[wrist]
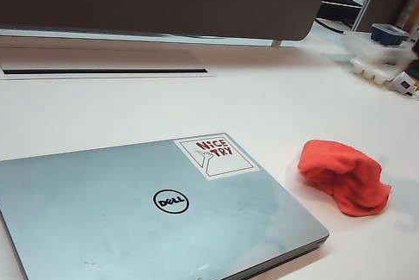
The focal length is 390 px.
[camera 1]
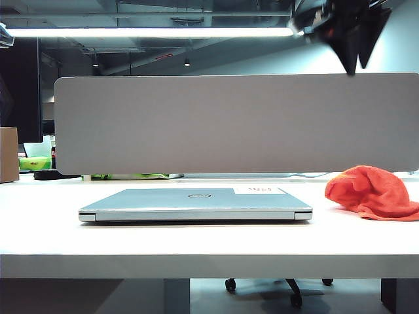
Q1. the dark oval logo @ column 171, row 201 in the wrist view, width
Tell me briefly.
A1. Around 4.0 cm, I'd say.

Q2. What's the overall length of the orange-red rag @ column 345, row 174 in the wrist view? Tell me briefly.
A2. close to 14.9 cm

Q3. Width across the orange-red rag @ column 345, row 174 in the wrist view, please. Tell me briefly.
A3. 7.6 cm, roughly.

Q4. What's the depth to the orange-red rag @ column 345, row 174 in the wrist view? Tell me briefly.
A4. Depth: 55.3 cm.

